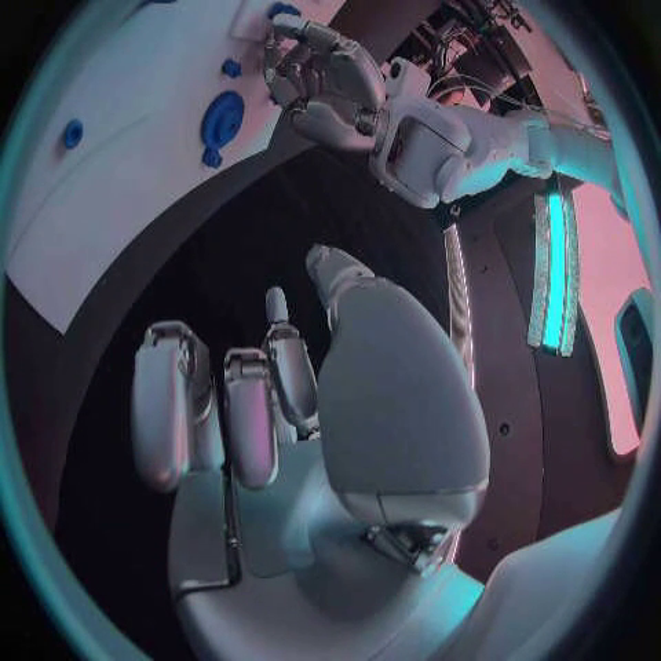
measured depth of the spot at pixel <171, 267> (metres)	0.246
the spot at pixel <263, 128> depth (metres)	0.231
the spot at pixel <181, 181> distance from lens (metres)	0.156
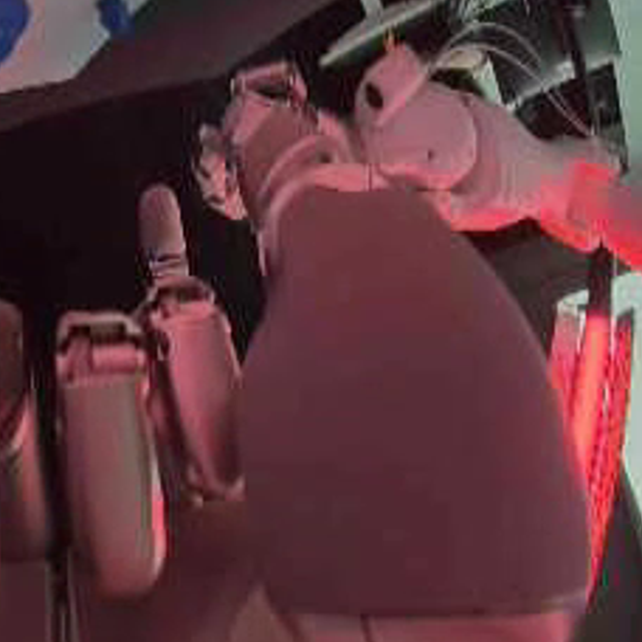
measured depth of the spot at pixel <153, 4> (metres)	0.251
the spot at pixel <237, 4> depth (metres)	0.369
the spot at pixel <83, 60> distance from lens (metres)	0.253
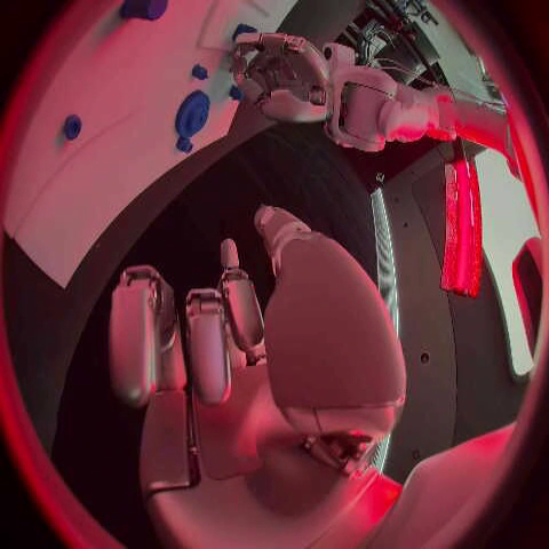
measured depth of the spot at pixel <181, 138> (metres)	0.176
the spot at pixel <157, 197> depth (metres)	0.229
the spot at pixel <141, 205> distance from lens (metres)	0.196
